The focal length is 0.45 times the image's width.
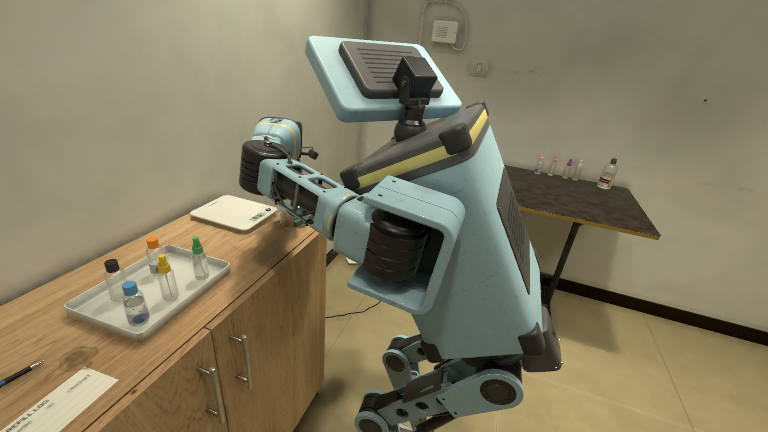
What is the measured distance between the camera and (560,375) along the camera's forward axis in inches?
67.94

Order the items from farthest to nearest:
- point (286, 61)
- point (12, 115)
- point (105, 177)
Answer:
1. point (286, 61)
2. point (105, 177)
3. point (12, 115)

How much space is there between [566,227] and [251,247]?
187.5cm

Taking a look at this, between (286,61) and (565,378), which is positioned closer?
(286,61)

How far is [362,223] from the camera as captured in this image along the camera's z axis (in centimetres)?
55.0

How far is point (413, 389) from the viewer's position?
0.912 metres

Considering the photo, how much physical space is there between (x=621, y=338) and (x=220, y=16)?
240.2cm

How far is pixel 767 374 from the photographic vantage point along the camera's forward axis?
1.849 metres

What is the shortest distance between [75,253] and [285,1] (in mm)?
1102

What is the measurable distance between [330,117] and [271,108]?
524 millimetres

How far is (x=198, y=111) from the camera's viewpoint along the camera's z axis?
3.632ft

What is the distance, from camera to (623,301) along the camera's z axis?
7.277 feet

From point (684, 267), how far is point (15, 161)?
2.798m

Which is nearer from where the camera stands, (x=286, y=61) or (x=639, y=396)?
(x=286, y=61)

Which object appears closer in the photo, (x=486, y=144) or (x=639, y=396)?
(x=486, y=144)

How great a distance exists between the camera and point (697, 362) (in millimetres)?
1880

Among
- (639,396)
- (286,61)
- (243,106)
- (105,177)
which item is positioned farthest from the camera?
(639,396)

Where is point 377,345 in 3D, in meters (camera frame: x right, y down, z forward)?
(-0.032, 0.646, 1.790)

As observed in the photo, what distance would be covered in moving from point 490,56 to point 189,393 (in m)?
1.974

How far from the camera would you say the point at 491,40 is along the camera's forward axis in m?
1.905

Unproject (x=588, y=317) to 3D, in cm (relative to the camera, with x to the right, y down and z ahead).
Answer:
(121.0, 60.1, 212.1)

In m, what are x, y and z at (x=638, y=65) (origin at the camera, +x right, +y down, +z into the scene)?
(1.232, -0.729, 1.735)

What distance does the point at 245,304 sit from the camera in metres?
0.828
